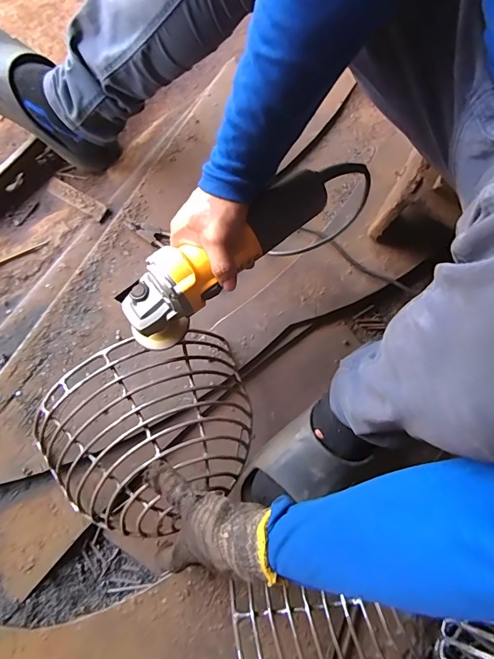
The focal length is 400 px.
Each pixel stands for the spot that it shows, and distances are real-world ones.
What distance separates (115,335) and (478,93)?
0.497 metres

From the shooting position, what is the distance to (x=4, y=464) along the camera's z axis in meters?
0.521

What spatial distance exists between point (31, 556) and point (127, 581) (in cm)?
12.4

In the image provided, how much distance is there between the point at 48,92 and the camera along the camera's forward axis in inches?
22.13

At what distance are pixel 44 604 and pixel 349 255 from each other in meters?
0.632

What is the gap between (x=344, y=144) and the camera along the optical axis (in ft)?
2.269

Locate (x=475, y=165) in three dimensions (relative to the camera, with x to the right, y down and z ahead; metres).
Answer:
(0.210, -0.151, 0.373)

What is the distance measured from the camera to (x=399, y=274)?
25.33 inches

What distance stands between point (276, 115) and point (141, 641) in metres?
0.608

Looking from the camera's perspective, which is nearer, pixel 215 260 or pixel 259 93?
pixel 259 93

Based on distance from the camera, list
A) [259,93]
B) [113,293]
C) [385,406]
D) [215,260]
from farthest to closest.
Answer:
[113,293]
[215,260]
[259,93]
[385,406]

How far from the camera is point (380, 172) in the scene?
2.149 feet

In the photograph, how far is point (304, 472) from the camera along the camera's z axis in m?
0.490

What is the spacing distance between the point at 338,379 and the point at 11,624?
489 mm

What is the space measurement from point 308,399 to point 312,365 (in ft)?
0.170

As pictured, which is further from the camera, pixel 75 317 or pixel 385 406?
pixel 75 317

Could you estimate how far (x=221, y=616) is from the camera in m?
0.513

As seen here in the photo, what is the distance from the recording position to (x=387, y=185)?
643mm

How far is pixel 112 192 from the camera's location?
65.7cm

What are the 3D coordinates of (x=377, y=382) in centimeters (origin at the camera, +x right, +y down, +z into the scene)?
(10.7, 4.4, 33.2)

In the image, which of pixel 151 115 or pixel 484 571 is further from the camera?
pixel 151 115

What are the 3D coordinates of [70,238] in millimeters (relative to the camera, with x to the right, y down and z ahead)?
(-275, -142, 631)

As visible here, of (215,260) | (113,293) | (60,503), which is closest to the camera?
(215,260)
